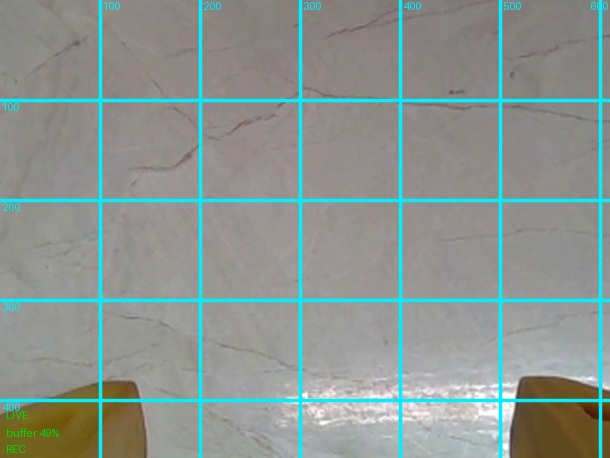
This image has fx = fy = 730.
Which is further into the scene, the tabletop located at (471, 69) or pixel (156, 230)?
Pixel (156, 230).
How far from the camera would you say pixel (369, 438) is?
0.217 m.
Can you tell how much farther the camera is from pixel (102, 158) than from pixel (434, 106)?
0.053 m.
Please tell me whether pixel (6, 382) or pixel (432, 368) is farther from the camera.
Pixel (6, 382).
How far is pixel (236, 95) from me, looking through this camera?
0.209 m.
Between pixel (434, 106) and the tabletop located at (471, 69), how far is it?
0.013 m.
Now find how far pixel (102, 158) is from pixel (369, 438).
0.120 m.
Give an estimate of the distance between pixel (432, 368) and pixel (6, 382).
0.170 m.
